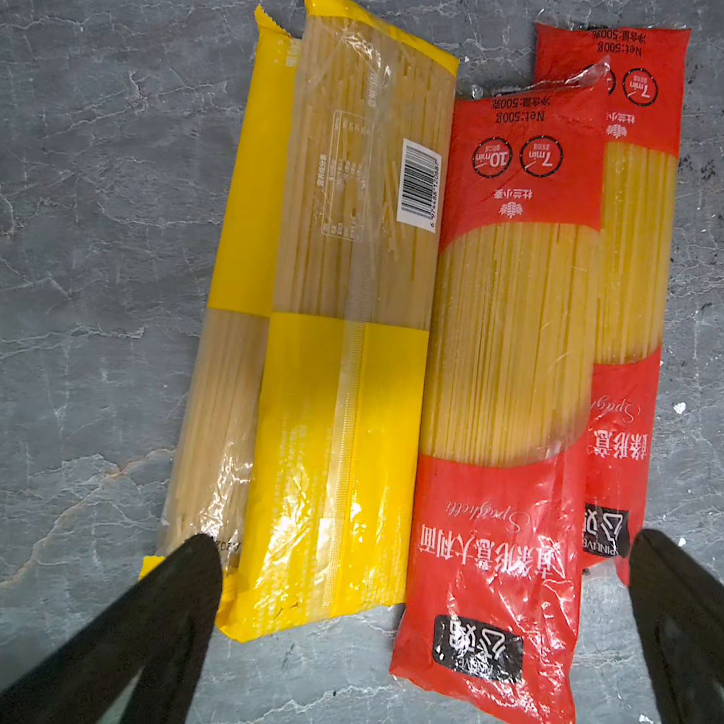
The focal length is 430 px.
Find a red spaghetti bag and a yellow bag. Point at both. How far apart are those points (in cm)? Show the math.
Red spaghetti bag: pixel (644, 82), depth ≈ 23.8 cm
Yellow bag: pixel (321, 564), depth ≈ 18.5 cm
Difference across the image ≈ 27.5 cm
Depth difference = 23.8 - 18.5 = 5.3 cm
Distance = √(difference across the image² + depth difference²) = √(27.5² + 5.3²) = 28.0 cm
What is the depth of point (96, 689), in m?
0.062
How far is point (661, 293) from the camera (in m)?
0.228
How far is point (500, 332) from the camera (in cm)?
21.1
